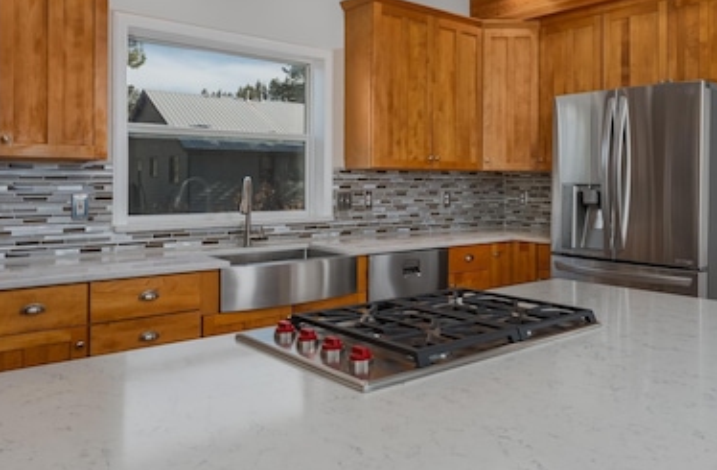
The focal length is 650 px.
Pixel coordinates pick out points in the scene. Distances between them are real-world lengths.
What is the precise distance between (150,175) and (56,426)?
2.61 meters

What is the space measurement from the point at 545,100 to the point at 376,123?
129cm

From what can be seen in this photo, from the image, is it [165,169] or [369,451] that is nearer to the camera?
[369,451]

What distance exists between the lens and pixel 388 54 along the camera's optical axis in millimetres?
3847

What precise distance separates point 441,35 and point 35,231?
8.17ft

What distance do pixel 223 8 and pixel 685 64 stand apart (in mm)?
2580

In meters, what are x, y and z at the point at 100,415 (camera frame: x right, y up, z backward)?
(-0.38, -0.27, -1.09)

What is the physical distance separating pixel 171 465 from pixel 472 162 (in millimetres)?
3586

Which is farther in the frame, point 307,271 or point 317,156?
point 317,156

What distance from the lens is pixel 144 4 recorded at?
10.8 ft

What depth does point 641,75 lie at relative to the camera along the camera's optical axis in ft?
11.9

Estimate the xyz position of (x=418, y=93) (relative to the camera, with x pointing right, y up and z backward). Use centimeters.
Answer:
(38, 89, -400)

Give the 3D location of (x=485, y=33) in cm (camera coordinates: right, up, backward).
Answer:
(87, 138, -428)

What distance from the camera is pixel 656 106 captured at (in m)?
3.19

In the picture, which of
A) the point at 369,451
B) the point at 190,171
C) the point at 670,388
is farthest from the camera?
the point at 190,171

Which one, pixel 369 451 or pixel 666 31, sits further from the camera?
pixel 666 31

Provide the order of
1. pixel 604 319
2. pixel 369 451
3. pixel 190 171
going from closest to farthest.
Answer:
pixel 369 451 → pixel 604 319 → pixel 190 171

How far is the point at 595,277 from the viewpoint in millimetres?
3562

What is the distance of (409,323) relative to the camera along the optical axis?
1.52m

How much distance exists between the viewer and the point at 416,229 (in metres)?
4.45

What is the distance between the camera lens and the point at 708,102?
117 inches

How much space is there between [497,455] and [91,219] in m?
2.78

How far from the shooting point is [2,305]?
254 cm
